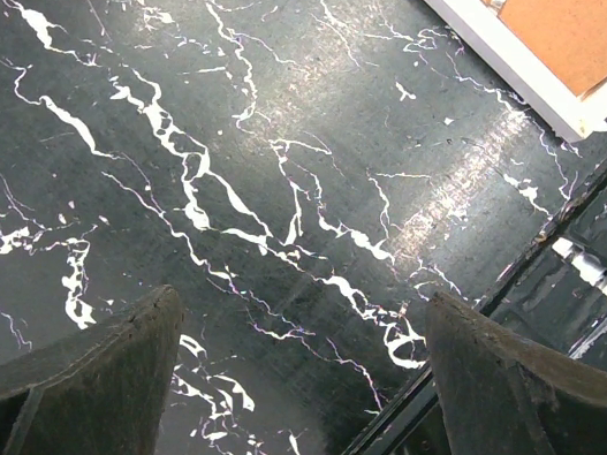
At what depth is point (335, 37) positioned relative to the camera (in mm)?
327

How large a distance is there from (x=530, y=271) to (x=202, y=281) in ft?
0.739

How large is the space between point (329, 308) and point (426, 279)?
0.069 meters

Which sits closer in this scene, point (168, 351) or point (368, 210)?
point (168, 351)

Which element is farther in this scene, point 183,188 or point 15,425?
point 183,188

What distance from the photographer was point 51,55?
12.97 inches

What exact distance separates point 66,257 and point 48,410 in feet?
0.958

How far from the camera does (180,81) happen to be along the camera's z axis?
1.082ft

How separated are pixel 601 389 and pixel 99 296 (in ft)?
1.070

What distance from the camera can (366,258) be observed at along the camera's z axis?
33.7 centimetres

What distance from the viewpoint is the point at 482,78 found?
327 millimetres

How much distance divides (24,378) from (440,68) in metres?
0.310

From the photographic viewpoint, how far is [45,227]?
338 millimetres

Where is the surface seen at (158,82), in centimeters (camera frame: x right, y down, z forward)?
(-9.6, -9.6, 33.0)

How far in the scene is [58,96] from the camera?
331 mm

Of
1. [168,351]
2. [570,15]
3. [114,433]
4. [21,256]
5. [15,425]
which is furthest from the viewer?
[21,256]

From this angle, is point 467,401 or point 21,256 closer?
point 467,401

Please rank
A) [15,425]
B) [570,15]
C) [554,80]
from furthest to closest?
[554,80] → [570,15] → [15,425]

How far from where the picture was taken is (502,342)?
9.8 cm

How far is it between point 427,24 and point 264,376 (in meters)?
0.260

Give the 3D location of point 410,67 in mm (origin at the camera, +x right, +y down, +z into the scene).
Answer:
(70, -105, 327)

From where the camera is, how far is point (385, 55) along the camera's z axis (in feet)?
1.073

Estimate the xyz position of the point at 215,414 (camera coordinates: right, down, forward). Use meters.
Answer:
(-0.061, 0.131, 0.347)
